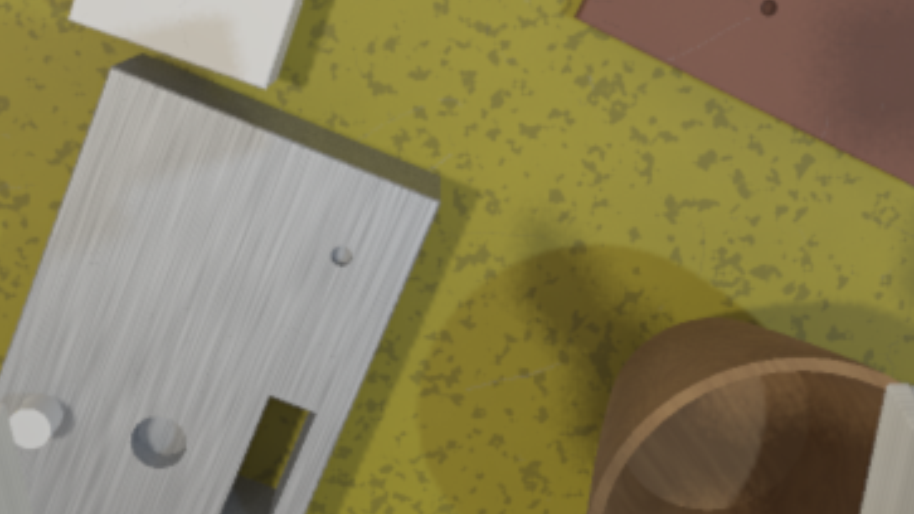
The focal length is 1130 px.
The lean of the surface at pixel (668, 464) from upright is 90°.
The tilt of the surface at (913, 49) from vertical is 90°.
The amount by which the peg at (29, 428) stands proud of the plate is 0.4 inches.
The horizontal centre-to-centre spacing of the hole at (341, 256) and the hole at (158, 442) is 2.6 inches.
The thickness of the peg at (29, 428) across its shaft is 0.4 inches.
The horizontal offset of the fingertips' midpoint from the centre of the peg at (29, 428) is 4.6 inches.
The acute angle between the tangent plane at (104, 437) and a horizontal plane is 0°.
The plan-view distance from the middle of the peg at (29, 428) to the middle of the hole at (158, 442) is 1.2 inches.
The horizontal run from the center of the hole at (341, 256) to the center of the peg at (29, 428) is 3.3 inches.
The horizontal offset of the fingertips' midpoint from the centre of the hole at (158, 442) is 3.9 inches.
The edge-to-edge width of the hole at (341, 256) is 0.2 inches.
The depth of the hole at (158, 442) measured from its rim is 0.3 inches.
